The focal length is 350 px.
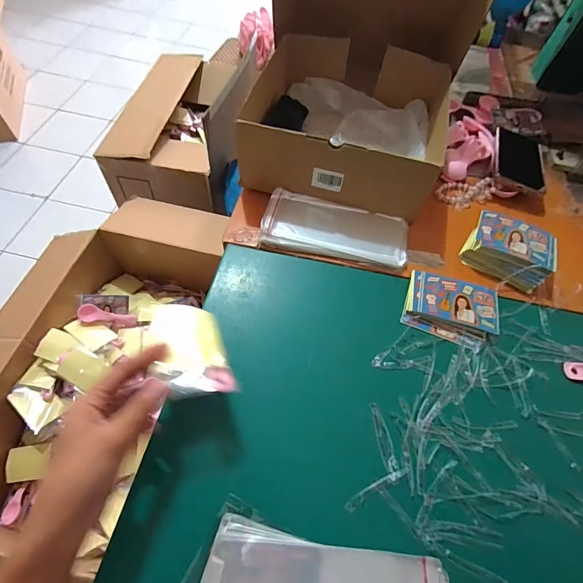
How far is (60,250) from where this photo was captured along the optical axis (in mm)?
809

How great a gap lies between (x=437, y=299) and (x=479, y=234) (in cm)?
11.1

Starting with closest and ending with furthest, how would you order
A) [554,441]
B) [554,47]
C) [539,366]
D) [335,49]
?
[554,441] → [539,366] → [335,49] → [554,47]

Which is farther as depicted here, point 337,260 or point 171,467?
point 337,260

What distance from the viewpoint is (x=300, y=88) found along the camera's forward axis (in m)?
0.591

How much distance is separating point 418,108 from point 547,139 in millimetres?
237

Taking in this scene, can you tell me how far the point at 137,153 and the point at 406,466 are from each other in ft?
3.108

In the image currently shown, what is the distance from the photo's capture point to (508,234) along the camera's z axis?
0.444m

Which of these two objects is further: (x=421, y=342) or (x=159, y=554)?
(x=421, y=342)

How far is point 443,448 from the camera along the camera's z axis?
13.23 inches

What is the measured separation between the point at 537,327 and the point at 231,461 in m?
0.383

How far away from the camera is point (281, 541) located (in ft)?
0.962

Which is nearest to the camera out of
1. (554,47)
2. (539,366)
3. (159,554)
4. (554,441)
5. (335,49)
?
(159,554)

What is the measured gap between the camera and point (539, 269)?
0.433m

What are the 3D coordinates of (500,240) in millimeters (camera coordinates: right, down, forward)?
(265, -65, 439)

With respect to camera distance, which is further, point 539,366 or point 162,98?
point 162,98

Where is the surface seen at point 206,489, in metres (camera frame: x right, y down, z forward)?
(-0.079, 0.183, 0.320)

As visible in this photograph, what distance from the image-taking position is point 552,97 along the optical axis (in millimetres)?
686

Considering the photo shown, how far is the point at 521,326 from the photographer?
414mm

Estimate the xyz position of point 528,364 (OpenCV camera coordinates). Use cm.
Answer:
(26.6, 8.2, 38.9)

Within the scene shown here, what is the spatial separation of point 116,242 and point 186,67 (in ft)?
2.314

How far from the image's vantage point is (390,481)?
0.315 metres

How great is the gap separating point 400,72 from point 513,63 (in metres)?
0.417
